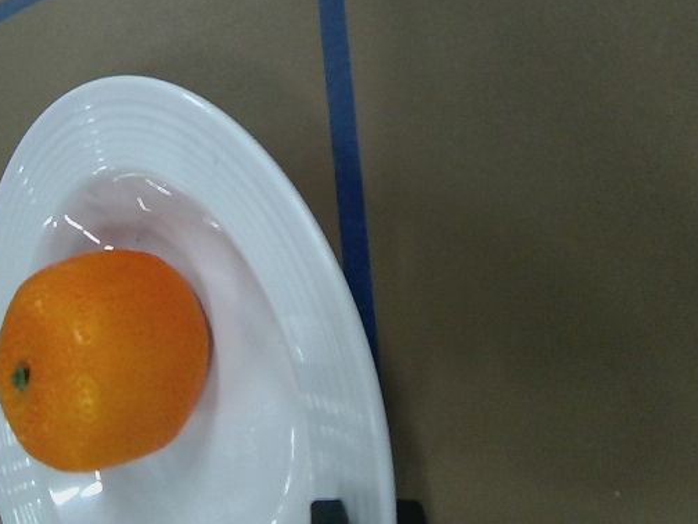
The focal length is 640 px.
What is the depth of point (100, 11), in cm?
28.1
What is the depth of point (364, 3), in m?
0.202
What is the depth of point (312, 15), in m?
0.214
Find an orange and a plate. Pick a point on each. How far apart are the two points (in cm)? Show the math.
Orange: pixel (104, 347), depth ≈ 18.5 cm
Plate: pixel (132, 162), depth ≈ 20.1 cm
Difference across the image ≈ 5.4 cm
Depth difference = 20.1 - 18.5 = 1.6 cm
Distance = √(difference across the image² + depth difference²) = √(5.4² + 1.6²) = 5.6 cm
